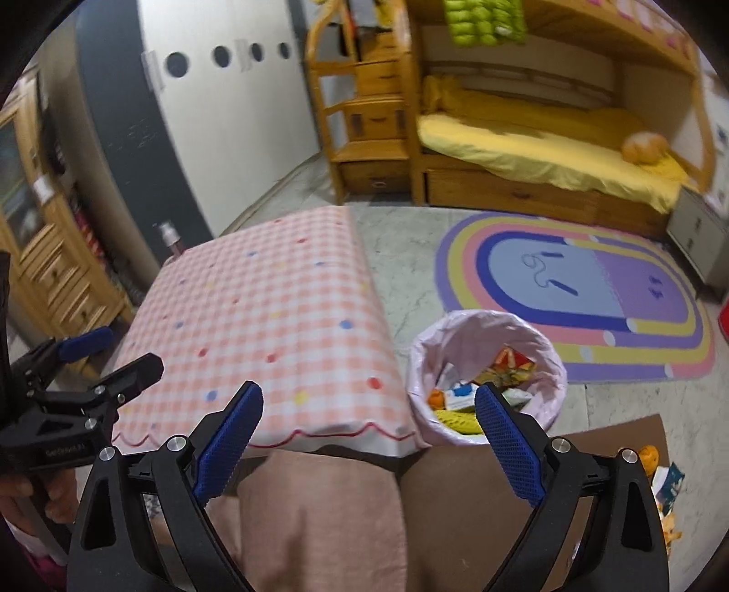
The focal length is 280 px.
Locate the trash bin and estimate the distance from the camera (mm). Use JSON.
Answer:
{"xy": [460, 330], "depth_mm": 503}

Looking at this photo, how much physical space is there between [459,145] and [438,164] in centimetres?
15.0

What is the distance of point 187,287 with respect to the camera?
0.452m

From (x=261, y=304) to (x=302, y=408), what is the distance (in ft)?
0.589

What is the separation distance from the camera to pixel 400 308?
910 mm

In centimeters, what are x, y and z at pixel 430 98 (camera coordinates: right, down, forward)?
(42.5, -145.3, 149.3)

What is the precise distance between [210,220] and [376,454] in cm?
152.5

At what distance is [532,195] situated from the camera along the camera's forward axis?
1112 millimetres

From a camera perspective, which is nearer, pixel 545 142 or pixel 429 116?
pixel 545 142

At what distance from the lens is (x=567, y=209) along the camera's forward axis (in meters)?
1.082

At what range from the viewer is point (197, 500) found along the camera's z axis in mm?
49

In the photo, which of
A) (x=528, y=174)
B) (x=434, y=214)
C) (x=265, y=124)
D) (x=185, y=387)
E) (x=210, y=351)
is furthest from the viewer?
(x=265, y=124)

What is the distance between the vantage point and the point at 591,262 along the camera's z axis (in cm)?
91.3

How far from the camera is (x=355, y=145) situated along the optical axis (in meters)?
1.442

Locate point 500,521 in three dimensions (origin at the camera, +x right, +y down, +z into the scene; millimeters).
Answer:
(158, 254, 237)

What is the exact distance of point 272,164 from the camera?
174.6 cm

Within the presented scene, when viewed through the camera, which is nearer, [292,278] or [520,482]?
[520,482]

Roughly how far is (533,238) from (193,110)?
5.914ft
